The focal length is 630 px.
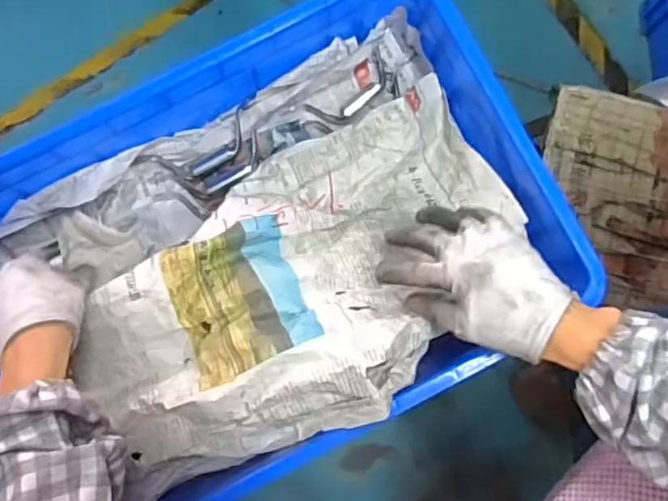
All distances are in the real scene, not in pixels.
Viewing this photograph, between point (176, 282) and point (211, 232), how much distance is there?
0.053m

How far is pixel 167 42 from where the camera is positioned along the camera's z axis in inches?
49.57

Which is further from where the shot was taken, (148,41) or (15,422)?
(148,41)

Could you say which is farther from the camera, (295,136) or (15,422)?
(295,136)

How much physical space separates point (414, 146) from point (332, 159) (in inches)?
3.09

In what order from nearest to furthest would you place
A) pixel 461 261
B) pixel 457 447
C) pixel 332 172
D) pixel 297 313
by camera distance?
1. pixel 461 261
2. pixel 297 313
3. pixel 332 172
4. pixel 457 447

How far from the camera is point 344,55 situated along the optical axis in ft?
2.058

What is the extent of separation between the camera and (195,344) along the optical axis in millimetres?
523

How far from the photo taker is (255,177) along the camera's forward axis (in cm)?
61.1

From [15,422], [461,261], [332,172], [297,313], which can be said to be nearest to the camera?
[15,422]

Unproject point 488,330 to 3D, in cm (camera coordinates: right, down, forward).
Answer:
(11.2, 5.8, 45.8)

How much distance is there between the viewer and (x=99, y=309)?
517 millimetres

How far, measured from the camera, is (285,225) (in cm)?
56.5

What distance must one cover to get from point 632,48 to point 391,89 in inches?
34.11

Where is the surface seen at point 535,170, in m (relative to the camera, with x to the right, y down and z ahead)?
(0.170, -0.068, 0.537)

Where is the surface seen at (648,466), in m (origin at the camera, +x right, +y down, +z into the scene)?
(0.200, 0.138, 0.408)

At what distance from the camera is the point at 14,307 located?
45.3 centimetres

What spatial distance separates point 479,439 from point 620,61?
797mm

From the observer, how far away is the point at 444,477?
1.198 metres

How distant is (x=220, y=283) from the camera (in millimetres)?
533

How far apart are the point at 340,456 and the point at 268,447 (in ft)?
2.320

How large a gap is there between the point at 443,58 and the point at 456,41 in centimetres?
4.7

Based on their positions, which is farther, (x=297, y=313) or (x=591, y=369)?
(x=297, y=313)
